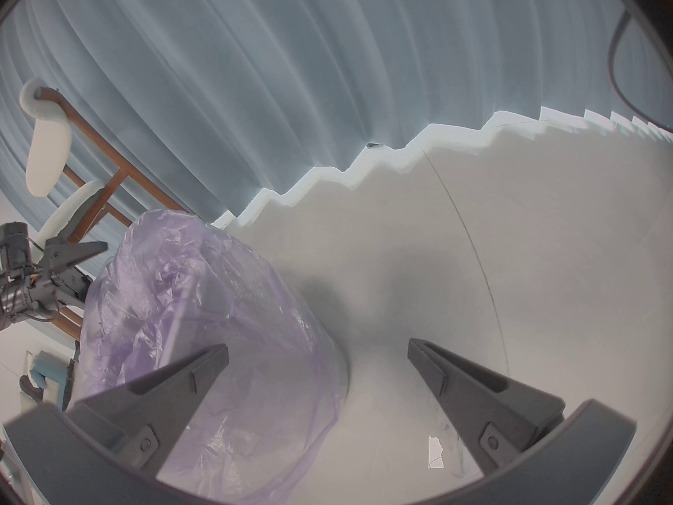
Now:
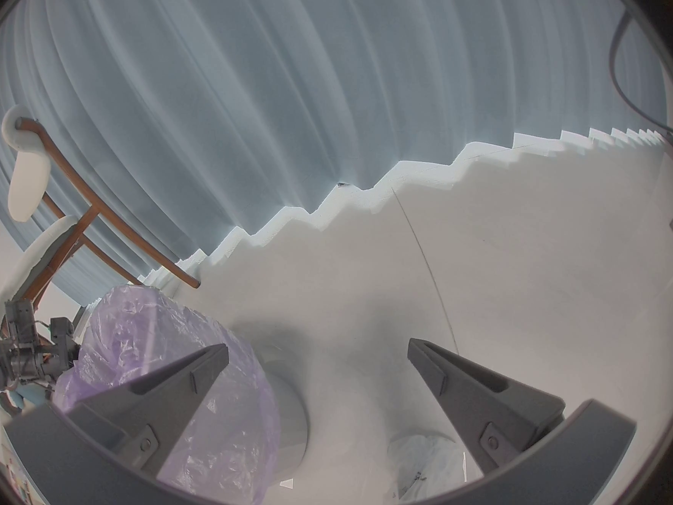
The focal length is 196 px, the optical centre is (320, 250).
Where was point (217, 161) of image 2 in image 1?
[249, 120]
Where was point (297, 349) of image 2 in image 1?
[335, 297]
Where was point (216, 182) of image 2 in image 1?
[247, 142]
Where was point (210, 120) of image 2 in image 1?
[241, 80]
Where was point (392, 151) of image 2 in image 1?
[423, 113]
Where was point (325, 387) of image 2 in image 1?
[364, 331]
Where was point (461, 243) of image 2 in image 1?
[491, 202]
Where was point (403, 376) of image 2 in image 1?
[440, 320]
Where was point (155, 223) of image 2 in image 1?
[181, 187]
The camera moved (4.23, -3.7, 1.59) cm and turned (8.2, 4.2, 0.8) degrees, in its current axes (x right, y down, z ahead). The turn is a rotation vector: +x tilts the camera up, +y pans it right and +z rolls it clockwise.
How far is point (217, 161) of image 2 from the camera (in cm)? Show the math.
Same point in image 1: (249, 120)
Lens distortion: too large to triangulate
Estimated depth ≈ 43.4 cm
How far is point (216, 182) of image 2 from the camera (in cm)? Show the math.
Same point in image 1: (247, 142)
Lens distortion: too large to triangulate
Estimated depth ≈ 46.5 cm
